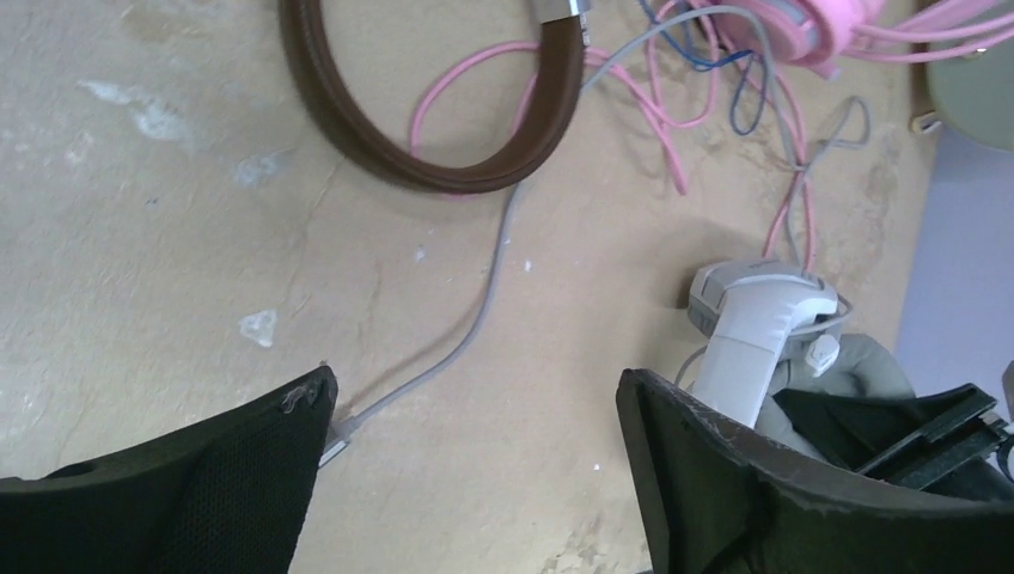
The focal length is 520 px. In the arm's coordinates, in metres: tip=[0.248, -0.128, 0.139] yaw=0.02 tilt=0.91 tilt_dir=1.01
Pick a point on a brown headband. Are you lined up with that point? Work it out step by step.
Brown headband: pixel (349, 130)
Going straight down, the gripper lands at: (345, 316)
Error right in the image ≈ -0.006 m
Error up in the image ≈ 0.084 m
Image right, in the arm's axes = (cos(yaw), sin(yaw)) = (cos(0.02), sin(0.02)) = (1.000, 0.020)
Image up, in the arm's axes = (-sin(yaw), cos(yaw)) = (-0.020, 1.000)
Move = error right × image right + error up × image up = -0.006 × (1.000, 0.020) + 0.084 × (-0.020, 1.000) = (-0.008, 0.084) m
New position = tip + move = (0.248, -0.128) + (-0.008, 0.084) = (0.240, -0.044) m
Length of the move = √((-0.008)² + 0.084²) = 0.084 m
Lined up (within 0.02 m)? 0.084 ≥ 0.02, so no
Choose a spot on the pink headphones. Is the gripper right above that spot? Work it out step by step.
Pink headphones: pixel (822, 30)
Going straight down, the gripper lands at: (345, 316)
Error right in the image ≈ 0.264 m
Error up in the image ≈ 0.168 m
Image right, in the arm's axes = (cos(yaw), sin(yaw)) = (cos(0.02), sin(0.02)) = (1.000, 0.020)
Image up, in the arm's axes = (-sin(yaw), cos(yaw)) = (-0.020, 1.000)
Move = error right × image right + error up × image up = 0.264 × (1.000, 0.020) + 0.168 × (-0.020, 1.000) = (0.261, 0.173) m
New position = tip + move = (0.248, -0.128) + (0.261, 0.173) = (0.509, 0.045) m
Length of the move = √(0.261² + 0.173²) = 0.313 m
Lined up (within 0.02 m)? 0.313 ≥ 0.02, so no
